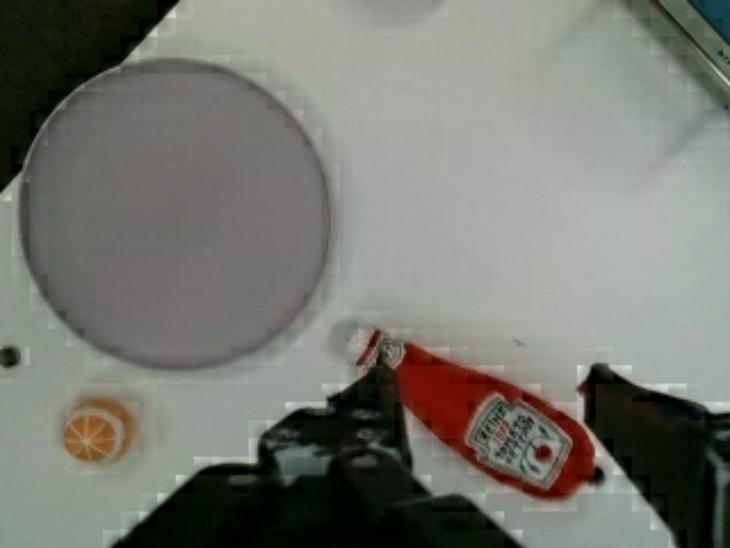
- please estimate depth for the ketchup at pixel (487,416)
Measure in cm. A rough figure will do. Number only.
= 55
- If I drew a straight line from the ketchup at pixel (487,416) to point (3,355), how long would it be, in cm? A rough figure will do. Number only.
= 39
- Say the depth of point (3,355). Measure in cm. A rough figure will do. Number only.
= 57
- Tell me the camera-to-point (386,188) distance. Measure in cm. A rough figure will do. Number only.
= 58
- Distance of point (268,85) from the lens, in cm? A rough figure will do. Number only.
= 57
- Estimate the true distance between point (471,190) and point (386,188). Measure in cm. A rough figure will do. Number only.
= 7
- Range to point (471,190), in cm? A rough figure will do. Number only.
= 58
